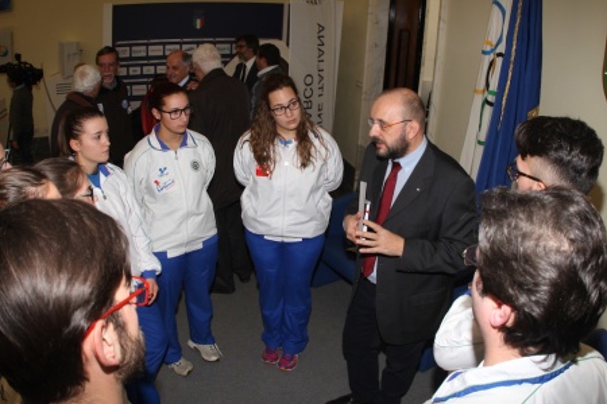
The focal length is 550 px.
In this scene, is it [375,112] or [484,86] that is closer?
[375,112]

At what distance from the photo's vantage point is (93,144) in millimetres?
2436

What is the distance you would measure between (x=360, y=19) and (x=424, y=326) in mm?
4700

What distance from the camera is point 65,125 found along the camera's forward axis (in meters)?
2.50

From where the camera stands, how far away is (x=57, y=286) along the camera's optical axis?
2.92 ft

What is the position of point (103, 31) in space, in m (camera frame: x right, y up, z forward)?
(-2.74, 2.34, 7.62)

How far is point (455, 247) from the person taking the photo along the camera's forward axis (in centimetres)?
230

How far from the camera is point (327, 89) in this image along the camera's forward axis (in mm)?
5760

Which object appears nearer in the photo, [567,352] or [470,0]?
[567,352]

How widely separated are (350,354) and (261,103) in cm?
138

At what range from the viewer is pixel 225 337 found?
365 centimetres

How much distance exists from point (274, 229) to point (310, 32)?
121 inches

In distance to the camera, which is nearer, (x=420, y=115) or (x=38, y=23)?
(x=420, y=115)

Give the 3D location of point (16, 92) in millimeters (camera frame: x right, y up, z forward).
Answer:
(-2842, 1092, 5548)

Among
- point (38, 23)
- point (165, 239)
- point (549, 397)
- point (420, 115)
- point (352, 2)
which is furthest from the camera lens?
point (38, 23)

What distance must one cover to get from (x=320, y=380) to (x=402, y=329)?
0.95 meters

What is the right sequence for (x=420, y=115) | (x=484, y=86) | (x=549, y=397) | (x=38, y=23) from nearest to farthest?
(x=549, y=397), (x=420, y=115), (x=484, y=86), (x=38, y=23)

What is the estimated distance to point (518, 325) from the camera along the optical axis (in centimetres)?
107

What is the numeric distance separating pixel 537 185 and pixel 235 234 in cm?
259

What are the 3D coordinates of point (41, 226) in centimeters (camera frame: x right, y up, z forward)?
(-43, -4, 92)

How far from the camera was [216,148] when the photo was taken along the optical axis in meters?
3.98

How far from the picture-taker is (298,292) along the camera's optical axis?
314 cm

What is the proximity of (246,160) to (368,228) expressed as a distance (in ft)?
2.90
